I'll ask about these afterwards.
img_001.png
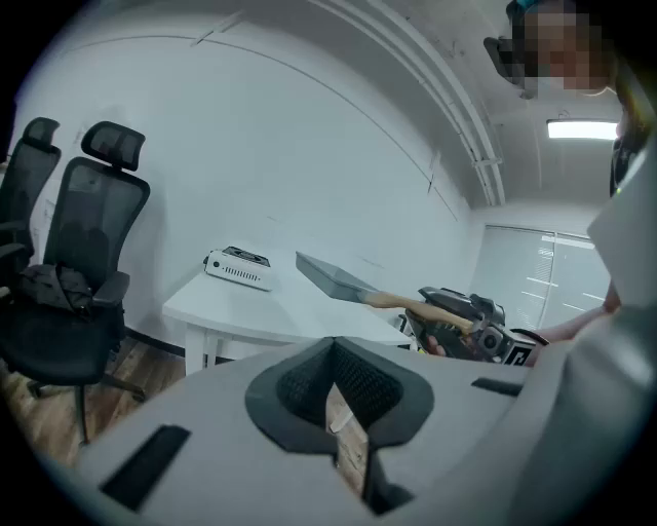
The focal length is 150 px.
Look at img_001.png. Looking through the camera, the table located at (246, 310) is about 0.40 m away.
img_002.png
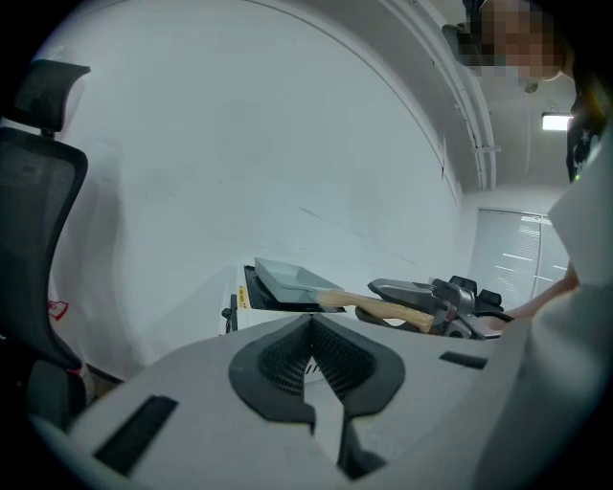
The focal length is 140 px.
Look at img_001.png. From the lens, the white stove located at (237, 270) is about 0.53 m away.
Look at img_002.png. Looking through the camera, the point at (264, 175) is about 0.43 m away.
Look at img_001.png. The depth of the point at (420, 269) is 1.57 m.
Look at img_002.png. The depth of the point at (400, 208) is 0.76 m.
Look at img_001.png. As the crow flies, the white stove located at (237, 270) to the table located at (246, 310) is 0.20 m.
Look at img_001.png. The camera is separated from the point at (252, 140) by 0.71 m.
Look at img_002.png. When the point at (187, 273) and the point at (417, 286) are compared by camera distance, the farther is the point at (187, 273).
